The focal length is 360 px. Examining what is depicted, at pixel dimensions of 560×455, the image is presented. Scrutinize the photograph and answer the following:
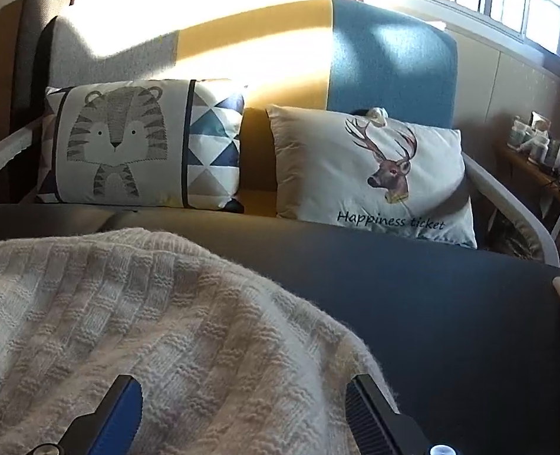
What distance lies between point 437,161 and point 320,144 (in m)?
0.294

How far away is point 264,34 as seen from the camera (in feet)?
2.683

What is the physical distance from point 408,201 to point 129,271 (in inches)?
25.67

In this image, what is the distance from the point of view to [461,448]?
7.81 inches

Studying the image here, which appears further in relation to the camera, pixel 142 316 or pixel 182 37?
pixel 182 37

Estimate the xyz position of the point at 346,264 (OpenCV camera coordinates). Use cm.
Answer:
(7.0, 3.7, 37.4)

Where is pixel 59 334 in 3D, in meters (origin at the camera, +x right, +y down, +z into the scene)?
(-0.156, 0.072, 0.214)

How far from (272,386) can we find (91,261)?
20.3cm

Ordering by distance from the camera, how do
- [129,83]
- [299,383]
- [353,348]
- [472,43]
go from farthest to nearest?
[472,43] > [129,83] > [353,348] > [299,383]

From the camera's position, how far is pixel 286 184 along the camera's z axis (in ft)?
2.551

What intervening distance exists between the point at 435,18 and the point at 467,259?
104.2cm

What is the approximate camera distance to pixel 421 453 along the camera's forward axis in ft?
0.228

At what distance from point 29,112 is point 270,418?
111.7 cm

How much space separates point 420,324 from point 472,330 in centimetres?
6.1

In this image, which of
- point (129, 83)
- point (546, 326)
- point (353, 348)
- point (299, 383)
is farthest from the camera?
point (129, 83)

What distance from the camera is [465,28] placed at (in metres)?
1.050

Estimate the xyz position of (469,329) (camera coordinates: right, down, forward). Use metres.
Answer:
(0.188, 0.091, 0.310)

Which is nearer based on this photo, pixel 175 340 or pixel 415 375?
pixel 175 340

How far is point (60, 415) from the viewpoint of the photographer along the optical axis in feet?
0.508

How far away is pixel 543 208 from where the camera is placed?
4.580 ft

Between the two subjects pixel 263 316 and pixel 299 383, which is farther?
pixel 263 316

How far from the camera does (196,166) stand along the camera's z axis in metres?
0.765

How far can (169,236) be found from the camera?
1.057 feet
